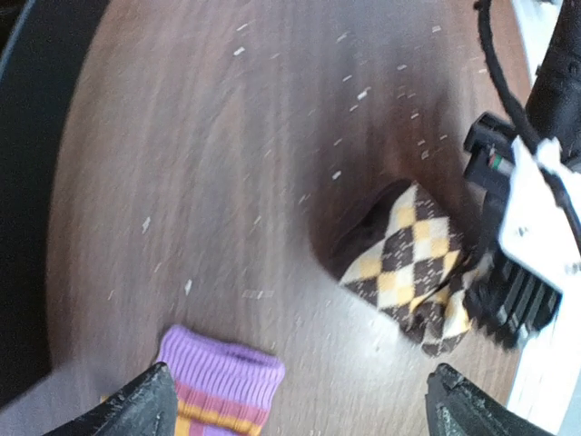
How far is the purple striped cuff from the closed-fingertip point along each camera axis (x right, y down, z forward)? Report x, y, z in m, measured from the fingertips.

(-0.039, 0.037, 0.079)

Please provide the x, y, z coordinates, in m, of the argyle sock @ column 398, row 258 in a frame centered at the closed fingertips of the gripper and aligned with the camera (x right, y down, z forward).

(0.065, -0.032, 0.102)

